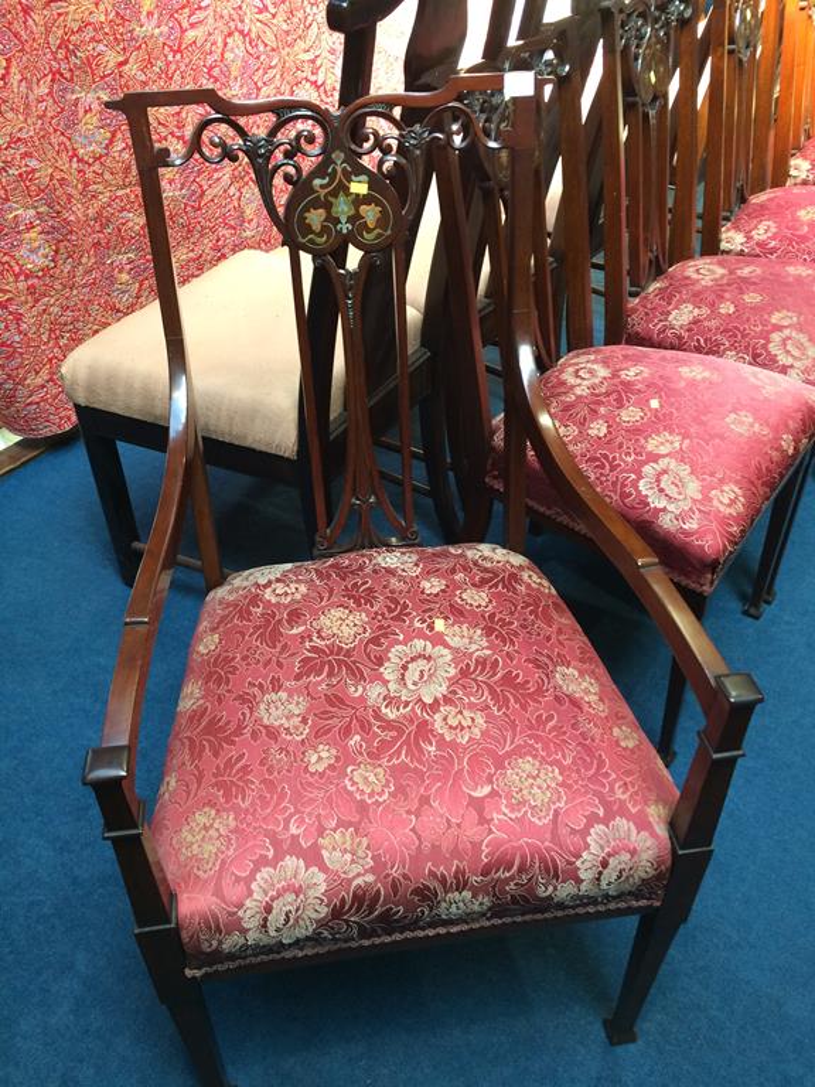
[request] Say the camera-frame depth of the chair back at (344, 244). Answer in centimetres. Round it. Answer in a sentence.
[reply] The distance from the camera to the chair back at (344, 244) is 143 cm.
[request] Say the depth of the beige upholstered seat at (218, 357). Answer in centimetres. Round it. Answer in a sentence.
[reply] The distance from the camera to the beige upholstered seat at (218, 357) is 185 cm.
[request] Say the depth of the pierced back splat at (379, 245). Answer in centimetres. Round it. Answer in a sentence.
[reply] The distance from the camera to the pierced back splat at (379, 245) is 143 cm.
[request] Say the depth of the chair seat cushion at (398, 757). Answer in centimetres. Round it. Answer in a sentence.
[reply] The distance from the camera to the chair seat cushion at (398, 757) is 127 cm.
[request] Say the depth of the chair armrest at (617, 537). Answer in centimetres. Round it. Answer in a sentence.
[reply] The distance from the camera to the chair armrest at (617, 537) is 135 cm.
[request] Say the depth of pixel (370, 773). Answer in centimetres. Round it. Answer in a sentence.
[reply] The distance from the camera to pixel (370, 773) is 126 cm.
